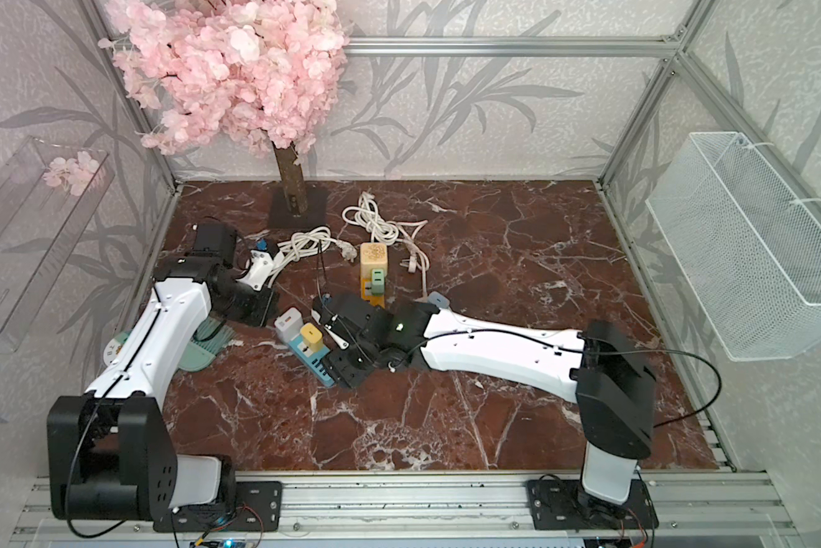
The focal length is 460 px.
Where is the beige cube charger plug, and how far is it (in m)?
(374, 255), 0.971 m
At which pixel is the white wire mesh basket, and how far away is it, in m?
(776, 291), 0.617 m
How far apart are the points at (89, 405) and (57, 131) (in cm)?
61.1
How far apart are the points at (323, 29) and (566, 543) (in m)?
0.87
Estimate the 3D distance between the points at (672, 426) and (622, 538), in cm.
22.7
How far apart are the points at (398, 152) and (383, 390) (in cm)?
60.7
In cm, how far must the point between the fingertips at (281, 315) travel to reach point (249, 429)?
21.5
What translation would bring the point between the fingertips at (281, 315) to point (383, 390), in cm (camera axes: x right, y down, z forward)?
18.9, 15.1, 3.6
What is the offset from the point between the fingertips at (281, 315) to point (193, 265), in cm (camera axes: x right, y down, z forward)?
-7.0, -11.5, -23.8
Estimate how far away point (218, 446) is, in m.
0.82
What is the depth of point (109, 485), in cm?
42.3
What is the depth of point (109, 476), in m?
0.43
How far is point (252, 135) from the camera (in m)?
0.91
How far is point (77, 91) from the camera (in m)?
0.89
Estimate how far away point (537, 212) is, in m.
1.16
